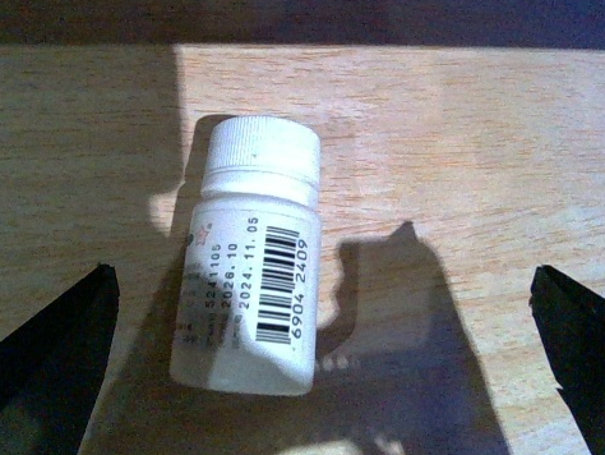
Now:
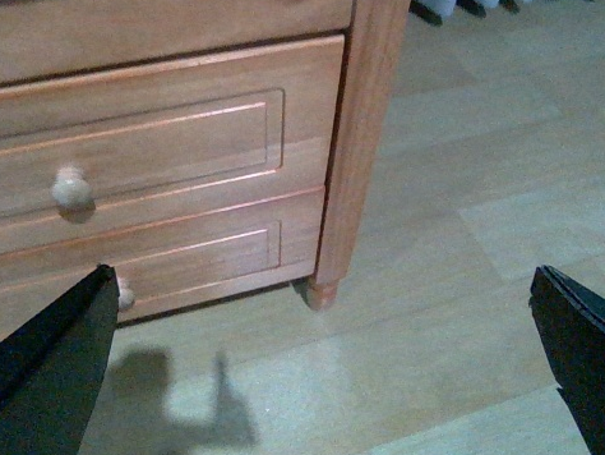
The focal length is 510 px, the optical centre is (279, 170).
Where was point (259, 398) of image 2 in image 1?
hidden
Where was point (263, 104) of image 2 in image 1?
out of view
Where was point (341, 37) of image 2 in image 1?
out of view
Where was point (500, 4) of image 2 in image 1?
out of view
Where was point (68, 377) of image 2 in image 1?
on the gripper
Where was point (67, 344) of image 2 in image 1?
on the gripper
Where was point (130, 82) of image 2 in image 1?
out of view
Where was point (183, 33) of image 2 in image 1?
out of view
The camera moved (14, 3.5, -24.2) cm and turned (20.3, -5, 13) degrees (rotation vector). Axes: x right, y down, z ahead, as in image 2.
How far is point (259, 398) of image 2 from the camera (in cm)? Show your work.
Same point in image 1: hidden, so can't triangulate
Depth by eye ≈ 55.6 cm
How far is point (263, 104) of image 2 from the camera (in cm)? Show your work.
Same point in image 1: out of view, so can't triangulate
Depth by eye ≈ 33.3 cm
